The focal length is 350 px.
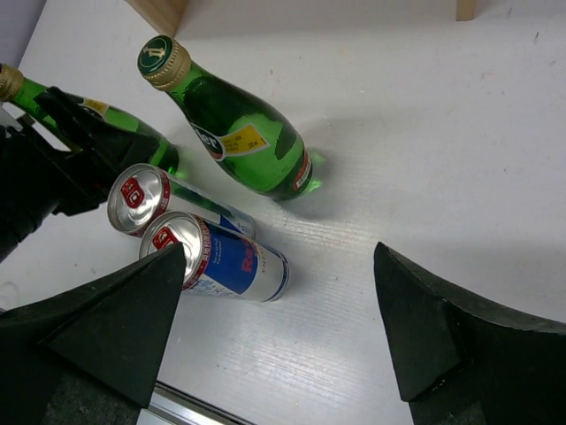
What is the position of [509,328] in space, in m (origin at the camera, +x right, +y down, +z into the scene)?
(0.038, 0.021, 0.060)

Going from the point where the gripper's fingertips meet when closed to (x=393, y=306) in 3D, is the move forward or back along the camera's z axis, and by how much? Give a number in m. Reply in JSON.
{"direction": "back", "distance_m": 0.031}

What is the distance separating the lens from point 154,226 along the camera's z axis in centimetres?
22.8

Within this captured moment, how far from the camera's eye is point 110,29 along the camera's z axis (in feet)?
1.856

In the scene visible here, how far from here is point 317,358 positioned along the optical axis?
0.967ft

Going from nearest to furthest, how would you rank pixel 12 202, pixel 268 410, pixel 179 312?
pixel 12 202, pixel 268 410, pixel 179 312

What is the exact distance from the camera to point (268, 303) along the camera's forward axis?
32.6 centimetres

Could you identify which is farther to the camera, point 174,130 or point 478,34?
point 174,130

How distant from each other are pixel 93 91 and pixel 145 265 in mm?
536

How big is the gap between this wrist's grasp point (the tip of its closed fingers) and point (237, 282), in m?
0.108

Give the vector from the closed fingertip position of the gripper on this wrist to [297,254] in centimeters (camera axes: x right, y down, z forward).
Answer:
(1.2, 2.3, 17.8)

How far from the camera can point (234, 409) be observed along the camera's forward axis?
312 mm

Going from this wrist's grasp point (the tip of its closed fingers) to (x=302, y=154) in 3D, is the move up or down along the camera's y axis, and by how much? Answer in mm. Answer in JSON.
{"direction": "up", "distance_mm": 67}

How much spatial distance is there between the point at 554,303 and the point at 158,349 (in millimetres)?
258

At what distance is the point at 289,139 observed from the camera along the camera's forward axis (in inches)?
11.08

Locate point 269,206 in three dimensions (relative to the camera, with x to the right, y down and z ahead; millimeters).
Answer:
(-21, -4, 353)

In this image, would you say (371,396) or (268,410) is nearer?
(371,396)

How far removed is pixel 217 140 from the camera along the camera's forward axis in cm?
24.0

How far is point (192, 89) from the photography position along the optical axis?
210 mm

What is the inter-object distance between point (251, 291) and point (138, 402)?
169 mm

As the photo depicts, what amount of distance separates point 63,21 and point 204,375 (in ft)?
2.253

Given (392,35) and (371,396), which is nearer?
(371,396)

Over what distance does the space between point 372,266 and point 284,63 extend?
249 millimetres

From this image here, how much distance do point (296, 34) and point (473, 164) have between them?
24.7 cm

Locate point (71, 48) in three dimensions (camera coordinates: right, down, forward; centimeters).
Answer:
(-38.4, -28.4, 60.2)

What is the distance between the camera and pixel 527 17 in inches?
11.73

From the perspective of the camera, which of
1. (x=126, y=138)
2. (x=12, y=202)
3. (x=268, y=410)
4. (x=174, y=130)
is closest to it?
(x=12, y=202)
